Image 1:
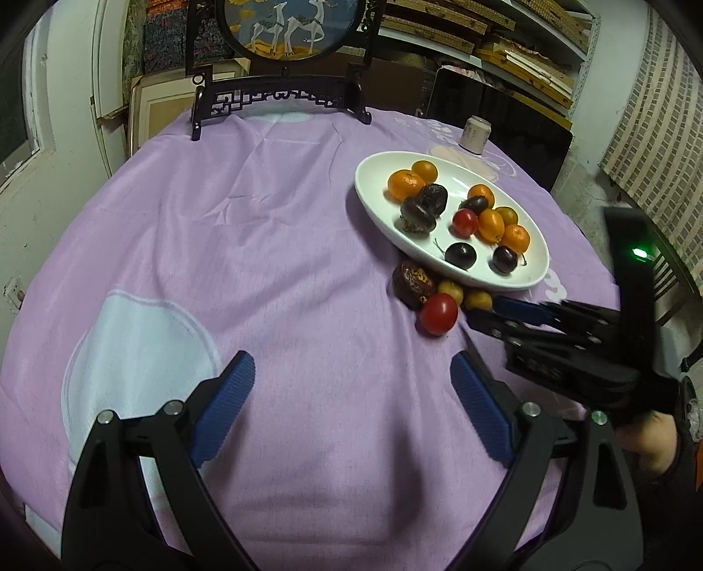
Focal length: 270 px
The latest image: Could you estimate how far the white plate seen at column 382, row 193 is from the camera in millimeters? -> 311 mm
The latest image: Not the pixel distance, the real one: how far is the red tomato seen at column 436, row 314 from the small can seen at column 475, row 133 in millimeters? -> 564 mm
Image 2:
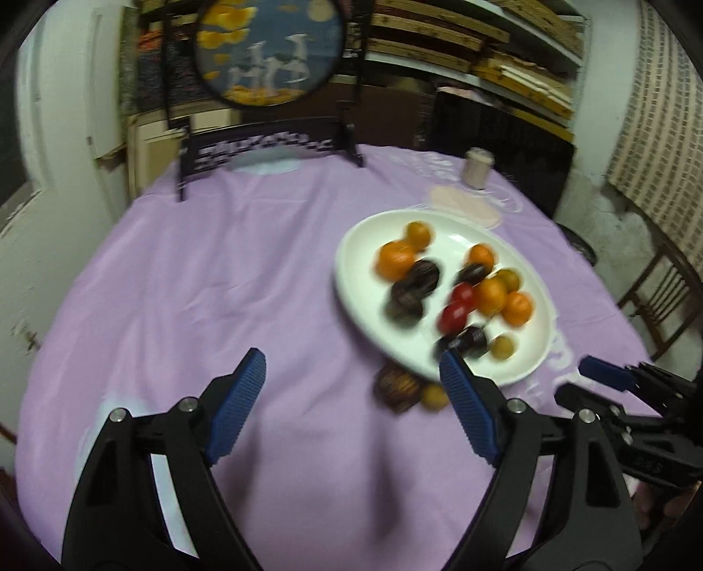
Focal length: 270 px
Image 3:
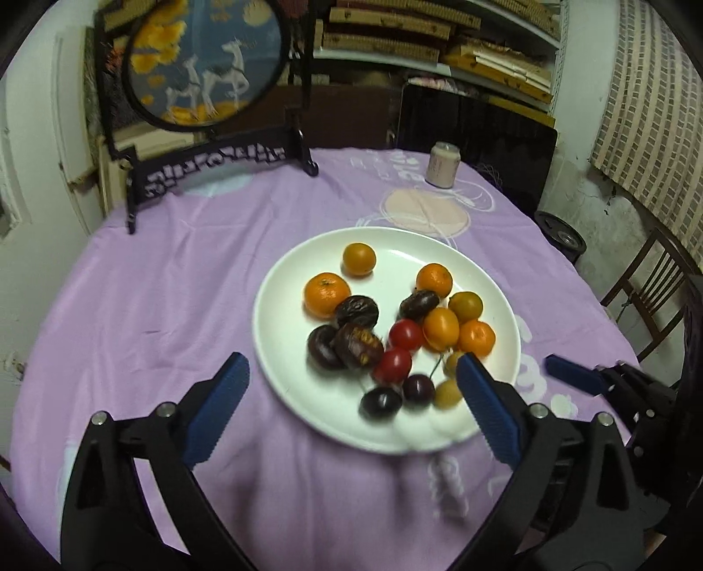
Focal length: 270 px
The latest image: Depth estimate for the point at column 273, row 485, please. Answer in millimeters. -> 148 mm
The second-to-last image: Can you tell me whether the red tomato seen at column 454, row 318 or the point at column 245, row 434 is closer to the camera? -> the point at column 245, row 434
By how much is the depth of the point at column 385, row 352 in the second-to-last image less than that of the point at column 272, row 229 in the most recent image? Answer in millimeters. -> 130 mm
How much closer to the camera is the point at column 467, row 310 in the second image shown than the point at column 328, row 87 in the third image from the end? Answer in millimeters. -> 264 mm
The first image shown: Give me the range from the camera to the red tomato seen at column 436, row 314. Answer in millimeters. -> 192 mm
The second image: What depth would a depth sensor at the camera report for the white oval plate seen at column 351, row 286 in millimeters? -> 255 mm
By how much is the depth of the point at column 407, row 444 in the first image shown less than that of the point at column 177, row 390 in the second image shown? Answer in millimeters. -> 30 mm
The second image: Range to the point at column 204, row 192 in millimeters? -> 415 mm
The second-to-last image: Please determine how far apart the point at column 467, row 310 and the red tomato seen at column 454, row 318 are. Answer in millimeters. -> 18 mm
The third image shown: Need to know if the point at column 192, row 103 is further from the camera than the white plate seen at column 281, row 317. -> yes
